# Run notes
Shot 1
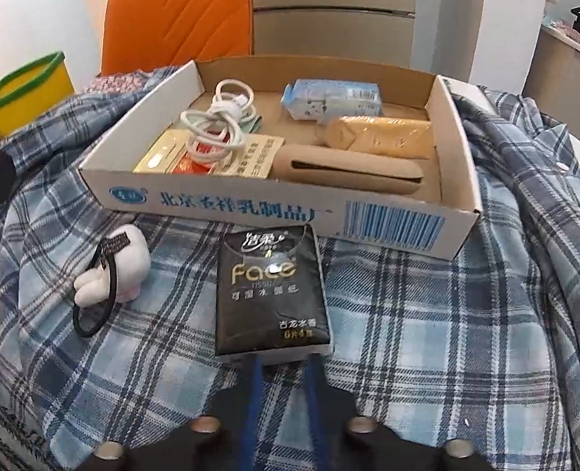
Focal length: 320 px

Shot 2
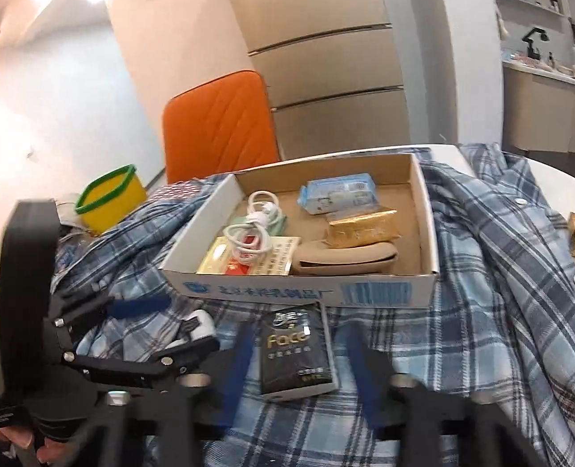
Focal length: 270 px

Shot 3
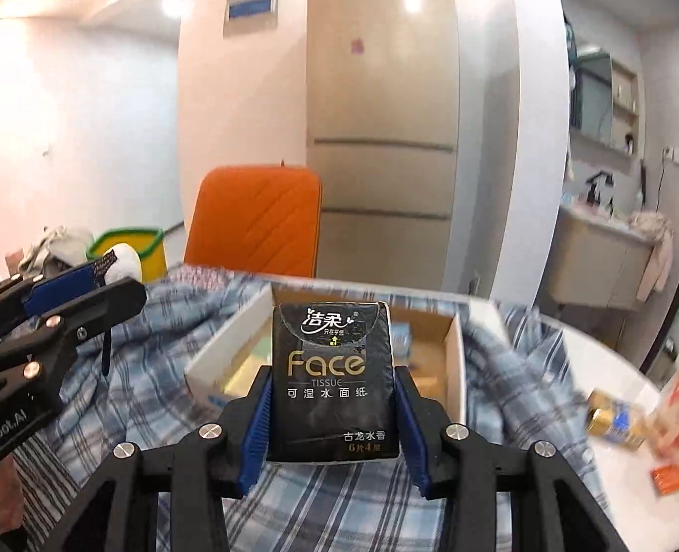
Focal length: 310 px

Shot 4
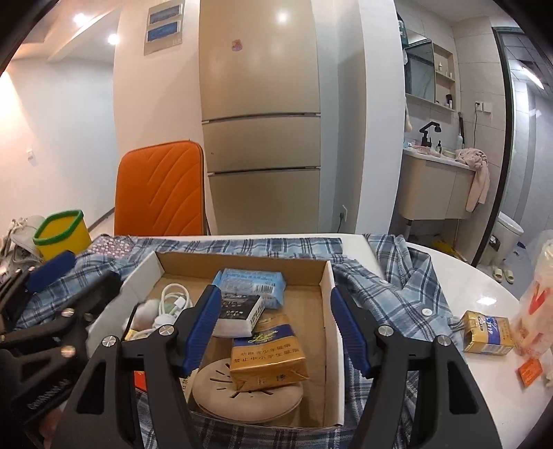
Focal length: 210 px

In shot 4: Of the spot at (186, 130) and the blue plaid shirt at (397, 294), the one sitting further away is the spot at (186, 130).
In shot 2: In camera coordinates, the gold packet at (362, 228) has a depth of 18.8 centimetres.
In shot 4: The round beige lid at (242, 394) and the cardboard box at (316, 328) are 11.5 centimetres apart.
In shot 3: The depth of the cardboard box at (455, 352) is 28.4 centimetres.
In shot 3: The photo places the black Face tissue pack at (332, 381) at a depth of 10.4 centimetres.
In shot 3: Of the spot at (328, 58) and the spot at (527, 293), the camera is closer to the spot at (328, 58).
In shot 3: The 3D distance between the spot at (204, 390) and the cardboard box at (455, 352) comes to 24.2 centimetres.
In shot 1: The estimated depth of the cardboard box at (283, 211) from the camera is 16.5 centimetres.
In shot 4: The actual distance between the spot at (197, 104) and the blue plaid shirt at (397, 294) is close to 147.7 centimetres.
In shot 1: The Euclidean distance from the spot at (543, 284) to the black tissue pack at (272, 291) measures 15.5 centimetres.
